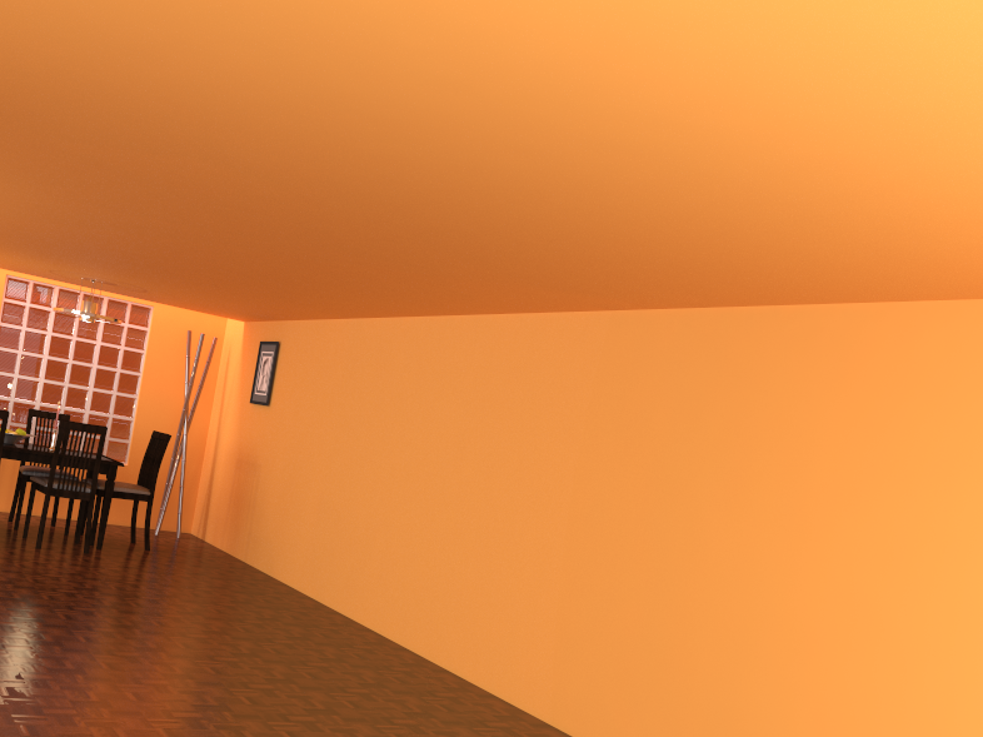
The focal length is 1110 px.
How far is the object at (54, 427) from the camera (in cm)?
726.6
